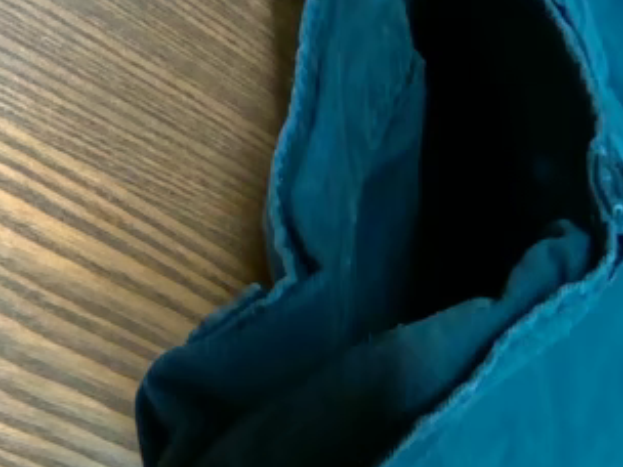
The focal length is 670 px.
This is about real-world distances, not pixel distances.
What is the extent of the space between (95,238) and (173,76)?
0.158 ft

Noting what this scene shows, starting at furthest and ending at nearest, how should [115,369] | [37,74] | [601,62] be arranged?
[601,62], [115,369], [37,74]

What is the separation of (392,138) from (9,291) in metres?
0.112

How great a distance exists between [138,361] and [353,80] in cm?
9.7

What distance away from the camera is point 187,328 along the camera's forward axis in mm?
189

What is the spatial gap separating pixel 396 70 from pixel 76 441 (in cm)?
13.6

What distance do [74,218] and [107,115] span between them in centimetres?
2.8

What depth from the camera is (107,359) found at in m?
0.177

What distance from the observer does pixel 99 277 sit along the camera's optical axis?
17.3cm

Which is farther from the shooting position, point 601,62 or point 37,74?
point 601,62

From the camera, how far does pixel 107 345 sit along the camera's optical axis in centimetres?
17.7

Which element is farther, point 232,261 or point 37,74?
point 232,261

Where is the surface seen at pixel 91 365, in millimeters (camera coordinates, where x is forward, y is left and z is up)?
(175, 60, -36)

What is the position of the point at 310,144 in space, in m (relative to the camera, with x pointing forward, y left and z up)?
(0.171, 0.001, 0.023)

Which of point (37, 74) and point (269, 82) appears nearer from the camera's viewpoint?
point (37, 74)

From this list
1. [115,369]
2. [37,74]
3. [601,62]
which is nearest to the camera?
[37,74]

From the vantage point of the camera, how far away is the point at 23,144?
0.521 ft

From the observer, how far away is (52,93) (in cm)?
16.1

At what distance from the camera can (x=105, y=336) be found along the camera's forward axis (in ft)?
0.578

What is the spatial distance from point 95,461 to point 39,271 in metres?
0.057

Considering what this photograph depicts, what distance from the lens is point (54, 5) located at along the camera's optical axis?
6.26 inches

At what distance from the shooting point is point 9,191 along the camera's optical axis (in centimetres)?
15.8

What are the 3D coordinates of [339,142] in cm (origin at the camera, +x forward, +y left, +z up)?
(17.7, -0.7, 2.4)
